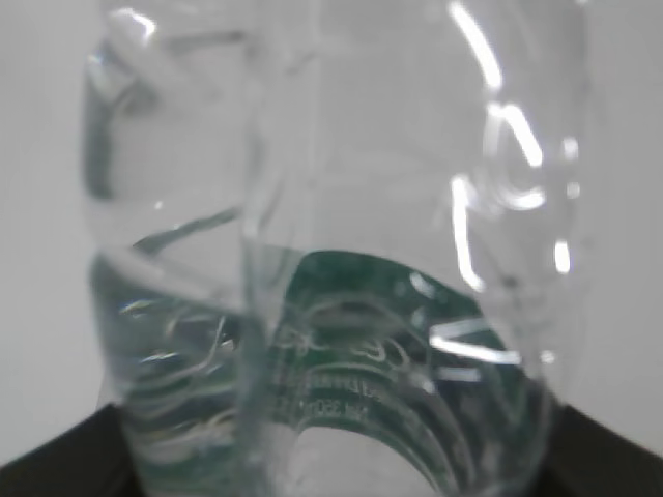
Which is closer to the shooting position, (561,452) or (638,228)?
(561,452)

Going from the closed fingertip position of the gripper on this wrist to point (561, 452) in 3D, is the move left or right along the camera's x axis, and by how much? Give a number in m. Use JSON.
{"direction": "right", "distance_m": 0.031}

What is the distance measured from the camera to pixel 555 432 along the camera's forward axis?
7.5cm

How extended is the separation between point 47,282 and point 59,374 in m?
0.064

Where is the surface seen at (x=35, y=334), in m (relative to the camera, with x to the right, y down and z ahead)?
(-0.199, 0.070, 0.342)

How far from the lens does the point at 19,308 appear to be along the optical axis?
339 mm

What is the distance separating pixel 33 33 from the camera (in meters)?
0.321

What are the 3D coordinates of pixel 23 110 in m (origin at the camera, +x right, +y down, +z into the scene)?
(-0.196, -0.075, 0.324)

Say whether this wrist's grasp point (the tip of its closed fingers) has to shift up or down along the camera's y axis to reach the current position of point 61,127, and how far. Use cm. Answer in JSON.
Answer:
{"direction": "up", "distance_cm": 9.0}

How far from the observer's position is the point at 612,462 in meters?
0.065

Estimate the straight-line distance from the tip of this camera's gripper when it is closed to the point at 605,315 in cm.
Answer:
21.7

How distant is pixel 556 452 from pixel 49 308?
350 millimetres

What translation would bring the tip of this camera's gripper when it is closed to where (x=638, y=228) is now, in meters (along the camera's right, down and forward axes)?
(0.165, -0.026, 0.155)

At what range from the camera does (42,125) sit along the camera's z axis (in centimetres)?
32.6

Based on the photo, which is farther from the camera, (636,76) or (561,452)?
(636,76)

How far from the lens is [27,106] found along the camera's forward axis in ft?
1.063

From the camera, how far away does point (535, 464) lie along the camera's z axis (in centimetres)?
6.9

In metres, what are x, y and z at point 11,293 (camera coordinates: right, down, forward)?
(-0.211, 0.042, 0.336)

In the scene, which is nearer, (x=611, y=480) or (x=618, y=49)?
(x=611, y=480)

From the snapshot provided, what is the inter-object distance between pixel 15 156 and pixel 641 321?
383 millimetres

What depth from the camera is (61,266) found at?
1.105 feet

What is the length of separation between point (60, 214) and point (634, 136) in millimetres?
347

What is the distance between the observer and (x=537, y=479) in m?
0.067

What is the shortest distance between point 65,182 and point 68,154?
0.018 m

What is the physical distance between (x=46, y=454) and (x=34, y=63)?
324 millimetres
